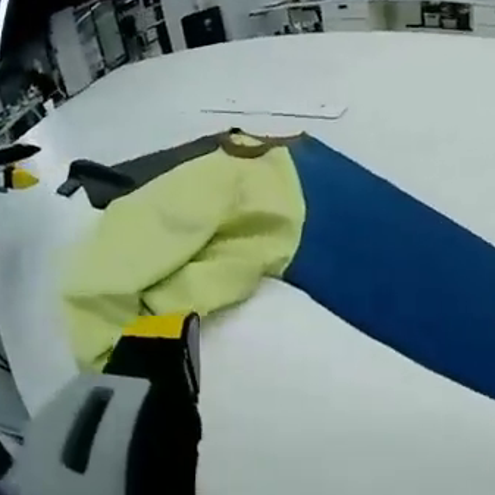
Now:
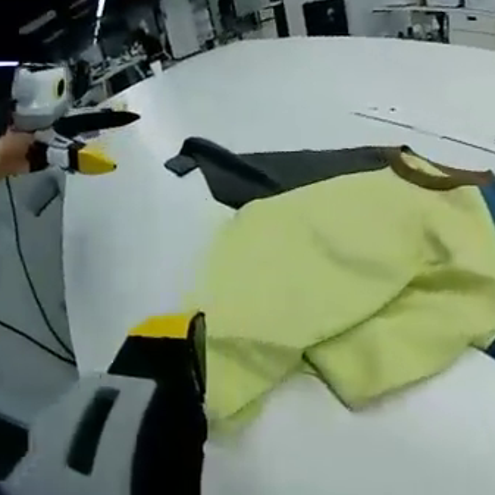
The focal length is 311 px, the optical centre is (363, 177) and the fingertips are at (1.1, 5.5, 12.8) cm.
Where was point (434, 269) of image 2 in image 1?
[236, 217]
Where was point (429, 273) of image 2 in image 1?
[231, 221]
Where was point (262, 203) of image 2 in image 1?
[122, 199]
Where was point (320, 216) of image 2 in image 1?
[162, 198]
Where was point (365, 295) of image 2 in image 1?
[183, 247]
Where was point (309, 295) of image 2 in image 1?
[147, 257]
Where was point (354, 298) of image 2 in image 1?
[176, 251]
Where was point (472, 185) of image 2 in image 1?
[281, 146]
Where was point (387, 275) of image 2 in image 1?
[200, 229]
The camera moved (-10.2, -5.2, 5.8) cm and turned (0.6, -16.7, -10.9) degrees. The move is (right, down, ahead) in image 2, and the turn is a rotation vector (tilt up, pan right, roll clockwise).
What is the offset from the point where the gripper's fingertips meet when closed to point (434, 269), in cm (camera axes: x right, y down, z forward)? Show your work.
In image 1: (236, 217)
Lens distortion: too large to triangulate
Depth ≈ 24.7 cm
Right of the camera ≈ 5.9 cm
Down from the camera ≈ 7.7 cm
From the fingertips = (right, down, depth) - fingertips = (5.9, 7.7, 24.7) - (1.1, 5.5, 12.8) = (4.8, 2.2, 11.9) cm
If I closed now, would that point be between the fingertips? no
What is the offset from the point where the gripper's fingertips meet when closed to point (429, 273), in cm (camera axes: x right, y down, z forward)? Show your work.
In image 1: (231, 221)
Lens distortion: too large to triangulate
Depth ≈ 24.4 cm
Right of the camera ≈ 5.5 cm
Down from the camera ≈ 8.0 cm
From the fingertips = (right, down, depth) - fingertips = (5.5, 8.0, 24.4) - (1.1, 5.5, 12.8) = (4.4, 2.5, 11.6) cm
If I closed now, would that point be between the fingertips? no
